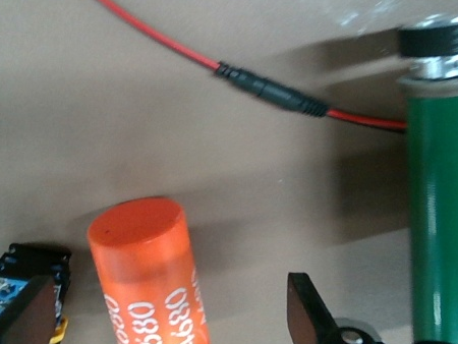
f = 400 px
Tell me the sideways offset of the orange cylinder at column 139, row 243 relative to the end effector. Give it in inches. My estimate is 0.6 in left.
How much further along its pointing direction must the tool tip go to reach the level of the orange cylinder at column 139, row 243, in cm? Close to 0.8 cm.
